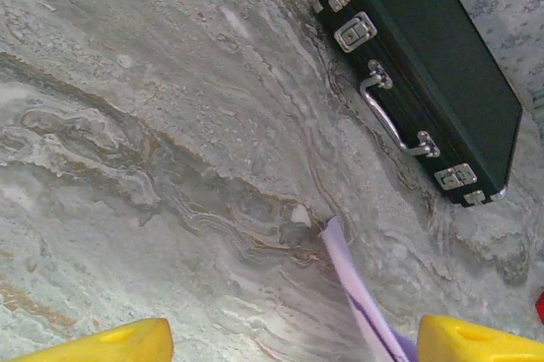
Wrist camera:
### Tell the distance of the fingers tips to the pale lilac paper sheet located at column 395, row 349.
0.280 meters

